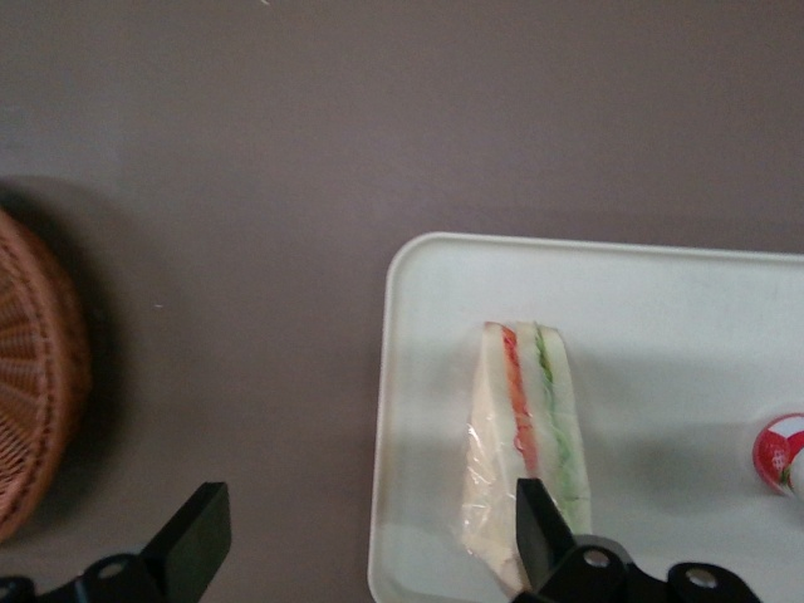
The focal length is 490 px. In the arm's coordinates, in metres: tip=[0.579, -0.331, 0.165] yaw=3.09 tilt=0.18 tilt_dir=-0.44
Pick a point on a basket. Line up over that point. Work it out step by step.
Basket: at (45, 382)
Where the gripper would land: (426, 365)
Error right in the image ≈ -0.232 m
Error up in the image ≈ -0.005 m
Image right, in the arm's axes = (cos(yaw), sin(yaw)) = (cos(3.09), sin(3.09)) = (-0.999, 0.052)
Image up, in the arm's axes = (-sin(yaw), cos(yaw)) = (-0.052, -0.999)
Move = error right * image right + error up * image up = -0.232 * (-0.999, 0.052) + (-0.005) * (-0.052, -0.999) = (0.232, -0.007) m
Goal = tip + move = (0.579, -0.331) + (0.232, -0.007) = (0.811, -0.338) m
Distance to move = sqrt(0.232^2 + (-0.007)^2) = 0.232 m
Lined up before the move (within 0.02 m)? 0.232 >= 0.02, so no
